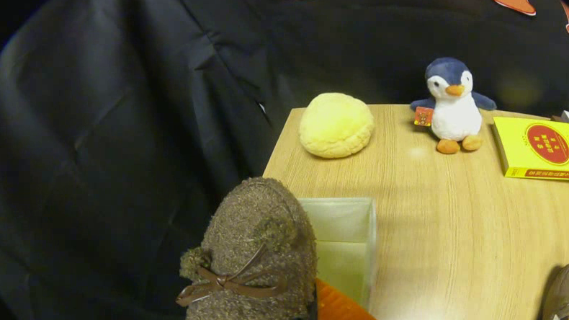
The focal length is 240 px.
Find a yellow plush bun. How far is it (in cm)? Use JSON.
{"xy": [335, 125], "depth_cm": 45.7}
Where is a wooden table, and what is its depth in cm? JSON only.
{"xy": [467, 242], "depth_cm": 33.1}
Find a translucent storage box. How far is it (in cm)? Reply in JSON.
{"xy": [351, 234], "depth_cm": 35.4}
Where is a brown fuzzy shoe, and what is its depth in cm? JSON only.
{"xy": [252, 260], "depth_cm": 11.2}
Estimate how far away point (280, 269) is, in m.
0.113
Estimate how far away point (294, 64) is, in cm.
73.6
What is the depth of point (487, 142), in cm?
42.3
